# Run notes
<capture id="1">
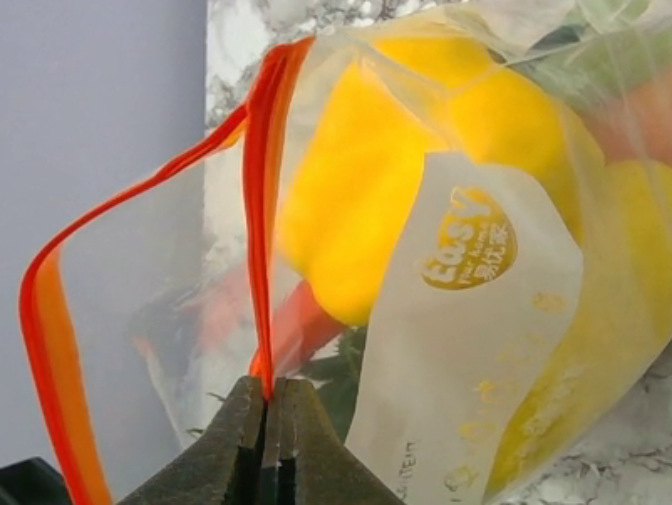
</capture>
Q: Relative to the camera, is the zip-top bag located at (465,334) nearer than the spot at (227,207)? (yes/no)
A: yes
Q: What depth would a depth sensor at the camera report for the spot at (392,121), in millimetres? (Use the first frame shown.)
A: 184 millimeters
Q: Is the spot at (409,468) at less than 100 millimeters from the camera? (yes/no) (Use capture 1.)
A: no
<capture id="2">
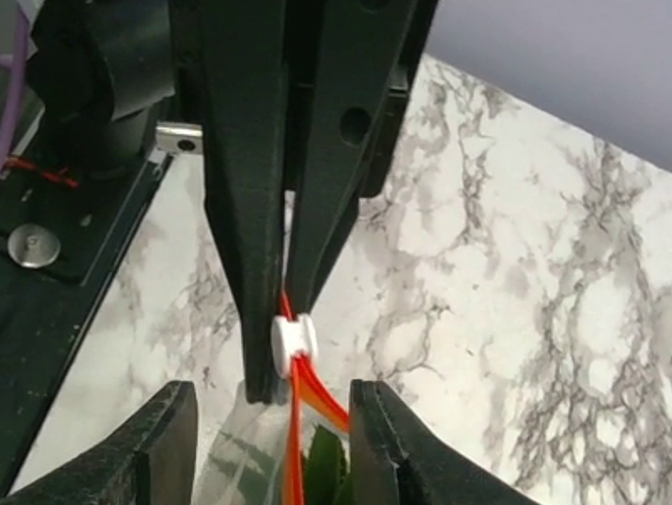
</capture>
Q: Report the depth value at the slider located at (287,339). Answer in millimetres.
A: 192 millimeters
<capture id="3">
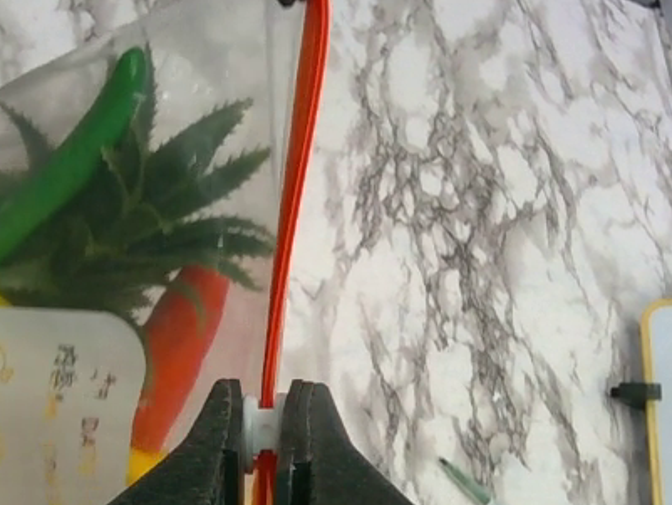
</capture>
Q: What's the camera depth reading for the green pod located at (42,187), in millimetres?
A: 190 millimeters
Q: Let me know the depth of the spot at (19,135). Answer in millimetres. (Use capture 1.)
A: 704 millimeters
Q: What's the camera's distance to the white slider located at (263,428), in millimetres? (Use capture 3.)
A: 113 millimeters
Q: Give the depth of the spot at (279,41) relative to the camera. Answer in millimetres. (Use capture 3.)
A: 173 millimeters
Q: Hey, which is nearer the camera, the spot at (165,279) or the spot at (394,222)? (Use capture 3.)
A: the spot at (165,279)
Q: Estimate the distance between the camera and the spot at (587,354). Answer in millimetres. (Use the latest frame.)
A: 592 millimeters
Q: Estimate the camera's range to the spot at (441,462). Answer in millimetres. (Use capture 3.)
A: 482 millimeters
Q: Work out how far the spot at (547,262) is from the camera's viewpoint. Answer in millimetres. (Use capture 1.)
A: 176 millimeters
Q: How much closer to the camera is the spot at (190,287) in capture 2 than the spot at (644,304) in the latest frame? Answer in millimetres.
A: 191 millimeters
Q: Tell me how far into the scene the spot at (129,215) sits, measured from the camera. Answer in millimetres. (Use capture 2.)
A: 471 millimeters
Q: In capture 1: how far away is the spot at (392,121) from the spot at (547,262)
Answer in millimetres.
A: 51 millimeters
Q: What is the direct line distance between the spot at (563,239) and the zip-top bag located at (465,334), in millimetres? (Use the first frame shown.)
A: 33 millimeters
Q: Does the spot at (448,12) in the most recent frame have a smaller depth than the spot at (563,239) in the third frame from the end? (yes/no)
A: no
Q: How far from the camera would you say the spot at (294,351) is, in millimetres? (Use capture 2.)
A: 193 millimeters
